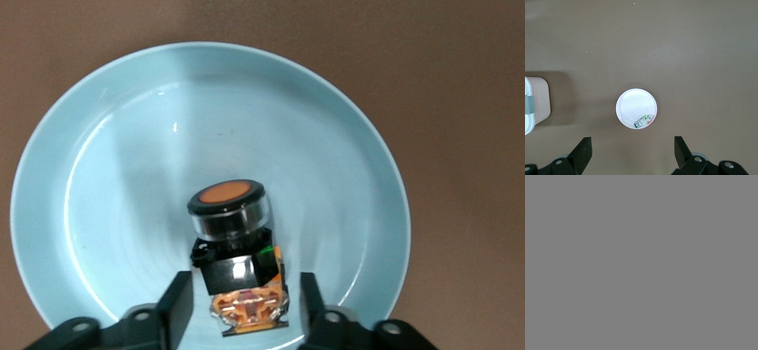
the pink plate seen at (634, 104) depth estimate	645mm
point (570, 91) distance from viewpoint	649mm
point (558, 69) minus the grey latch seen at (529, 104) depth	139mm
